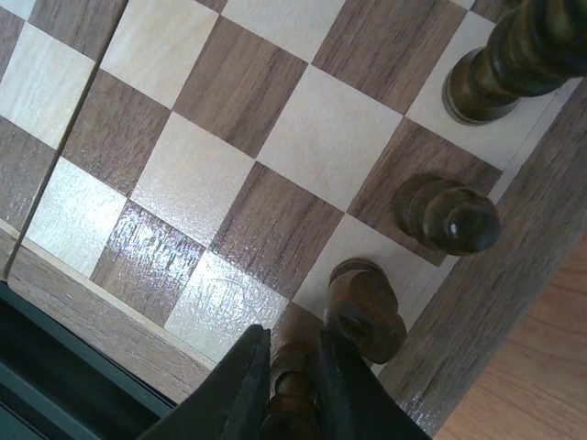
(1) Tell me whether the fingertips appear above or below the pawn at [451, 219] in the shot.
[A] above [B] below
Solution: B
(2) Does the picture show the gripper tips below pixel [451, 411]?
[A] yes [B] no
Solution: B
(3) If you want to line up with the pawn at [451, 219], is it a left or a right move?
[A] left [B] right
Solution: B
